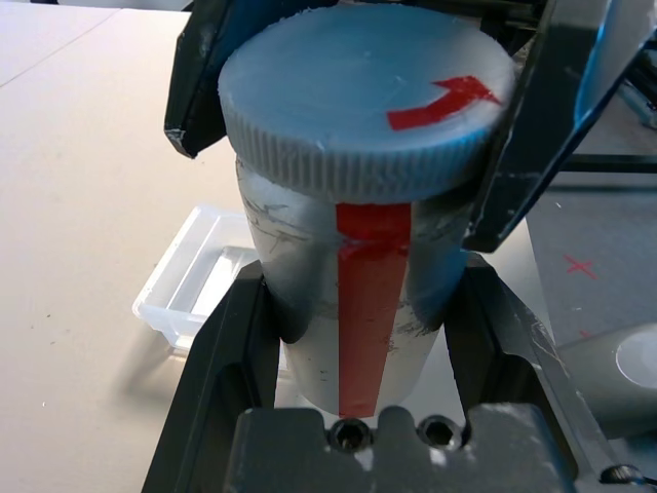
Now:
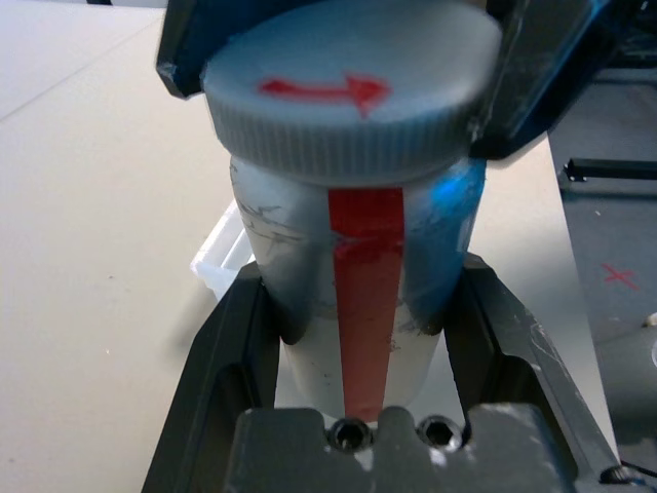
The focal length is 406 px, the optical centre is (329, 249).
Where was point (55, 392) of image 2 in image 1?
out of view
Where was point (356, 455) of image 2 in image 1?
on the gripper
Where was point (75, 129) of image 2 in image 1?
[9, 146]
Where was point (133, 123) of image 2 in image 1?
[76, 138]
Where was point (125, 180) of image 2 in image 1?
[66, 203]
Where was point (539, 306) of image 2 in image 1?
hidden
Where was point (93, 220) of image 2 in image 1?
[29, 250]
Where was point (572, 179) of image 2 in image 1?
hidden
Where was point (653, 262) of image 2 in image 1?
[610, 252]
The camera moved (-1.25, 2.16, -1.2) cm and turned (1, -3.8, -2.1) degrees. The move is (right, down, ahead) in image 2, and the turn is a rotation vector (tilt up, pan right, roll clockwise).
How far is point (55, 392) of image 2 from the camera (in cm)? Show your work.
In image 1: out of view, so can't triangulate
Depth ≈ 22.3 cm
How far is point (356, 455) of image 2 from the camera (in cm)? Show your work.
In image 1: it moves with the camera, so can't triangulate
Depth ≈ 5.7 cm
